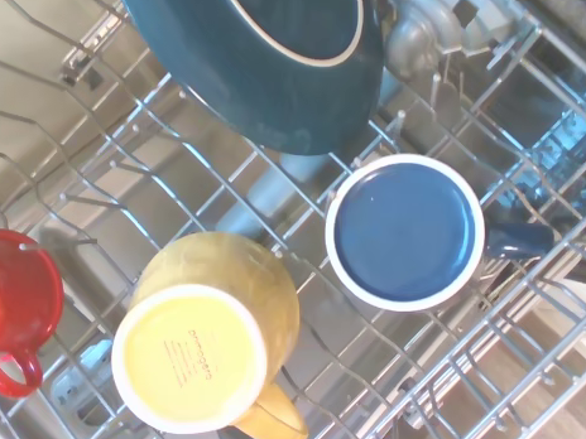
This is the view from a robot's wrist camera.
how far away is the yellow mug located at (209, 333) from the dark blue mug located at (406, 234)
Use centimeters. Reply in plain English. Taking depth into account, the dark blue mug located at (406, 234) and the yellow mug located at (209, 333) are 11.8 cm apart.
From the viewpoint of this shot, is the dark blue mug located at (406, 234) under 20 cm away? no
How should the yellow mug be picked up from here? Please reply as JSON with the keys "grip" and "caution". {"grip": "Hold it by the handle or around the body and lift it straight up", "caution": "Avoid knocking it against the nearby dishes or catching it on the wires"}
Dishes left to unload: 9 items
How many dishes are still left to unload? There are 9 items left to unload.
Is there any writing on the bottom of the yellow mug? Yes, there is small printed text.
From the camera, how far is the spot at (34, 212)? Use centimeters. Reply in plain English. From where the picture was taken, the spot at (34, 212) is about 53.9 cm away.
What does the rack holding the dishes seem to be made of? It seems to be made of metal wire.
